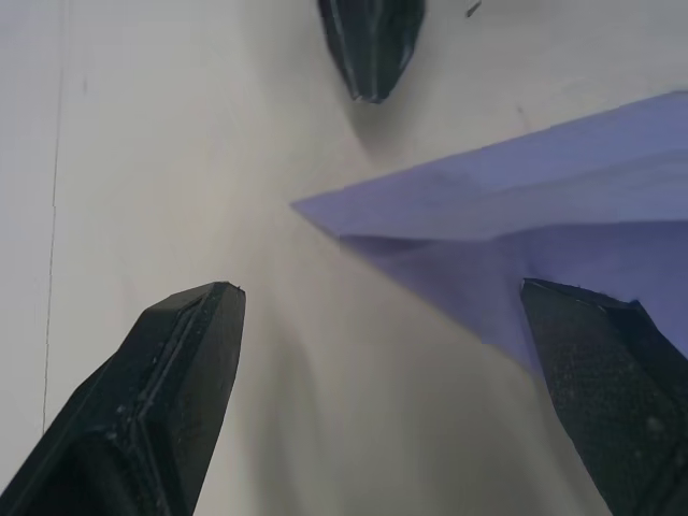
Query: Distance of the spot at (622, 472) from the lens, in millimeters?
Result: around 64 millimeters
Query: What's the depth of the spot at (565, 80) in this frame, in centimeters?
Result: around 12.8 centimeters
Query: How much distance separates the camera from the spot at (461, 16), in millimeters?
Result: around 152 millimeters
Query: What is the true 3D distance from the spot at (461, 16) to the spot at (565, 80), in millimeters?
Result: around 48 millimeters
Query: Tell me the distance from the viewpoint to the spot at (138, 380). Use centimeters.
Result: around 5.9 centimeters
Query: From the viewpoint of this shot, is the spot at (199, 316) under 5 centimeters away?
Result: no
